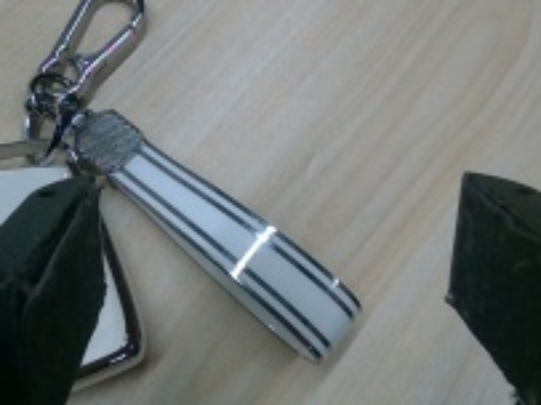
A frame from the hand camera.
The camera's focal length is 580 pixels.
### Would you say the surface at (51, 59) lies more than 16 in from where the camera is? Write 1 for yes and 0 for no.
0

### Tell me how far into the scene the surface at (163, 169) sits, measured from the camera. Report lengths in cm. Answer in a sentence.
Measured from the camera, the surface at (163, 169) is 15.3 cm away.

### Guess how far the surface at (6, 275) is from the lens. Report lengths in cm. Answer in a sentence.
The camera sees the surface at (6, 275) at a depth of 6.7 cm.

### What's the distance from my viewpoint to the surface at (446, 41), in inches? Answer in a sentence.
The surface at (446, 41) is at a depth of 7.4 in.

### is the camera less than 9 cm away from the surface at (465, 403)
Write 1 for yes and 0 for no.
0

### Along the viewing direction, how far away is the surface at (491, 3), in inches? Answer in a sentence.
The camera is separated from the surface at (491, 3) by 7.7 in.

